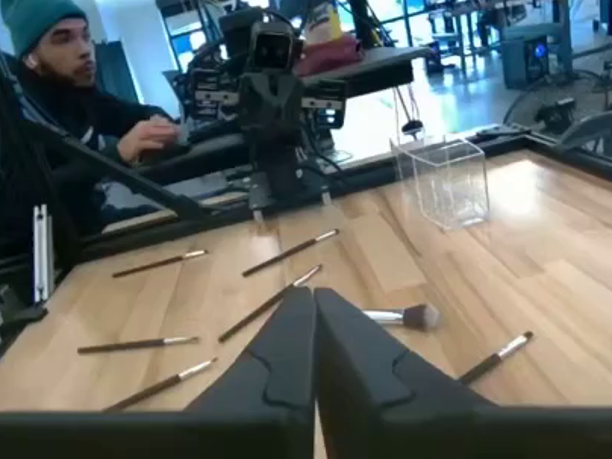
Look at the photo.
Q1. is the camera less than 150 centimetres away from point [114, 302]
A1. yes

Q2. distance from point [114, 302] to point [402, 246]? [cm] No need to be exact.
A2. 36 centimetres

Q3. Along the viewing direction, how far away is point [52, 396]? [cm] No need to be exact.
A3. 44 centimetres

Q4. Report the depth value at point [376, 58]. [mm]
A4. 1118 millimetres

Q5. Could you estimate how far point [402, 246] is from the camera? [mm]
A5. 564 millimetres

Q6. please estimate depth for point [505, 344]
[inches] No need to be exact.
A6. 15 inches

